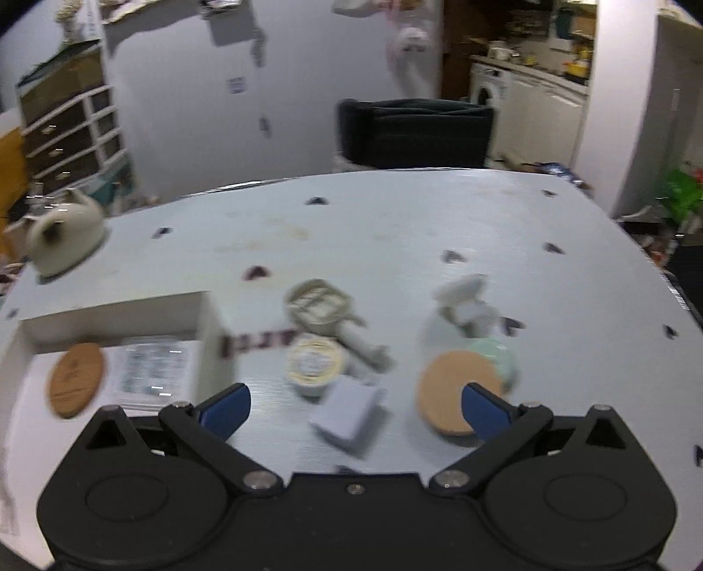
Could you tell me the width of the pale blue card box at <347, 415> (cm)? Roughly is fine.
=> 4 cm
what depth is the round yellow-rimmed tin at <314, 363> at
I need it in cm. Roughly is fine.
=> Its depth is about 26 cm.
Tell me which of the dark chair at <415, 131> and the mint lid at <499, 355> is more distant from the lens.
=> That would be the dark chair.
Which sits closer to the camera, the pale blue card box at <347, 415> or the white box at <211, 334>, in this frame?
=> The pale blue card box is closer to the camera.
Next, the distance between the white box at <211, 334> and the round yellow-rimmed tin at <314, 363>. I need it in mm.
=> It's about 96 mm.
